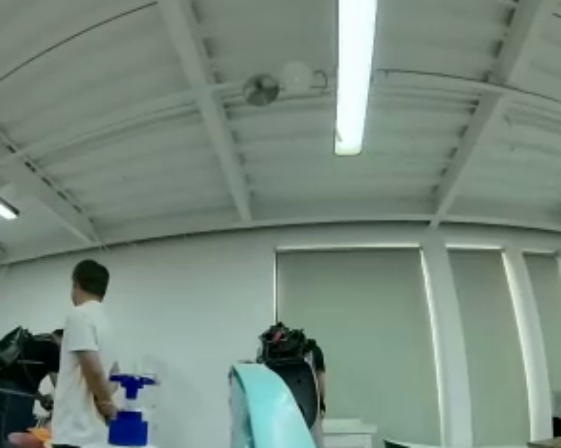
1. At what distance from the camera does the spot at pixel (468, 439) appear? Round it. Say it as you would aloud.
one hundred eighty-three centimetres
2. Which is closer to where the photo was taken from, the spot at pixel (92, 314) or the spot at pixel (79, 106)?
the spot at pixel (92, 314)
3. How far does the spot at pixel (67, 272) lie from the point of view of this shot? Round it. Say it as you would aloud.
three hundred seventeen centimetres
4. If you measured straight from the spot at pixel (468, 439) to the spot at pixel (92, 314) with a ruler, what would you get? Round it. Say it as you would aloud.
three hundred one centimetres
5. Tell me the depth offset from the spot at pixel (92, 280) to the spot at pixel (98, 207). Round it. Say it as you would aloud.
one hundred sixty-nine centimetres
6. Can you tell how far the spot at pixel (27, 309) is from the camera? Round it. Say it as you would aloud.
two hundred ninety-six centimetres
